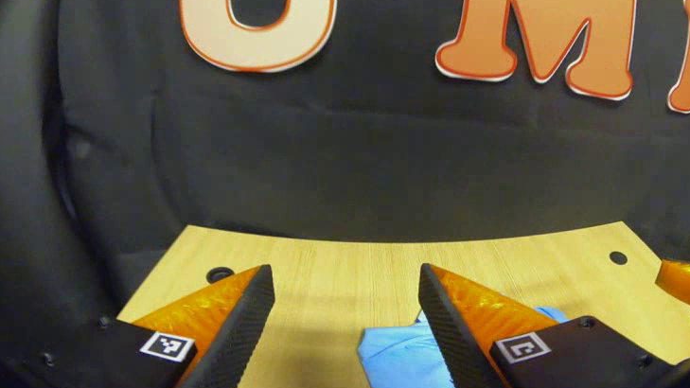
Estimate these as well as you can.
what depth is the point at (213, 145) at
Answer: I'd estimate 0.456 meters.
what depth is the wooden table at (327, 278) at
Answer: I'd estimate 0.561 meters.
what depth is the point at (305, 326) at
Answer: I'd estimate 0.459 meters.
